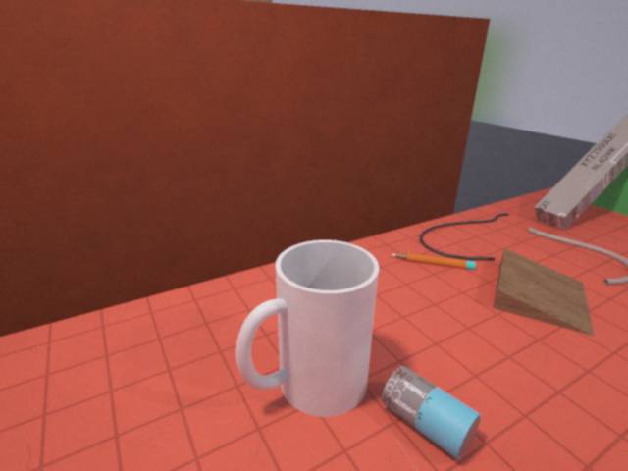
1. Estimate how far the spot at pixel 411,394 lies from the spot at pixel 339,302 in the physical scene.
9.3 cm.
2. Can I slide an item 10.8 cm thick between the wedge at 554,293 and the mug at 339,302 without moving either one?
Yes.
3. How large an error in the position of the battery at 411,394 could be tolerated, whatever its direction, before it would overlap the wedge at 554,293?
16.1 cm.
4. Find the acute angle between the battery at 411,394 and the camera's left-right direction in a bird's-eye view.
45 deg.
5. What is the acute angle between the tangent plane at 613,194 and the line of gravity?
0 deg.
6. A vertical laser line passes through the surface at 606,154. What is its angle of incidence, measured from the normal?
33 deg.
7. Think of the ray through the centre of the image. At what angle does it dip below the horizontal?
26 deg.
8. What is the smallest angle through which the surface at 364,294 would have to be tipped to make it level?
90 deg.
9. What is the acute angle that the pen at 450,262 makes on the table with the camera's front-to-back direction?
75 deg.
